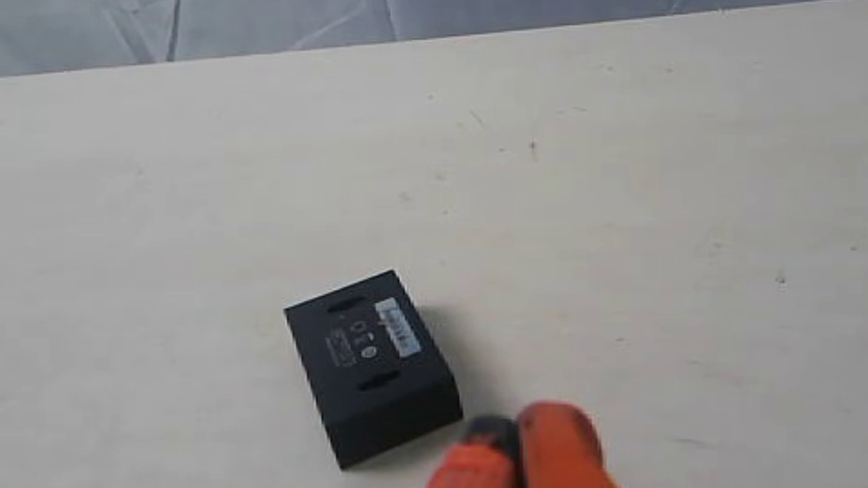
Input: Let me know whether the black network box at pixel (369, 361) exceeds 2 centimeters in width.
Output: Yes.
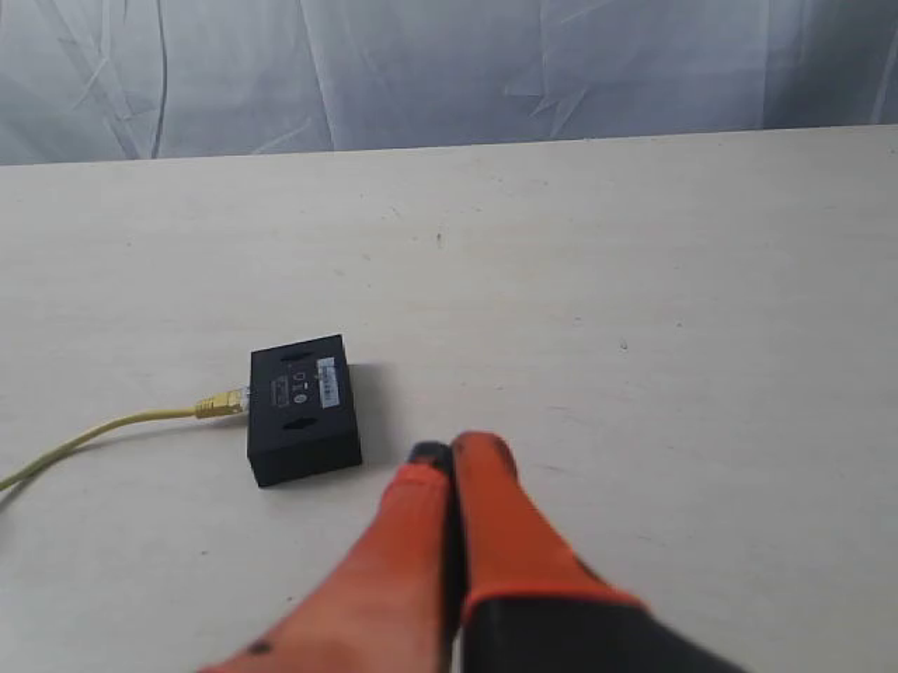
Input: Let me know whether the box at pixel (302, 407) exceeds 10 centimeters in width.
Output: No.
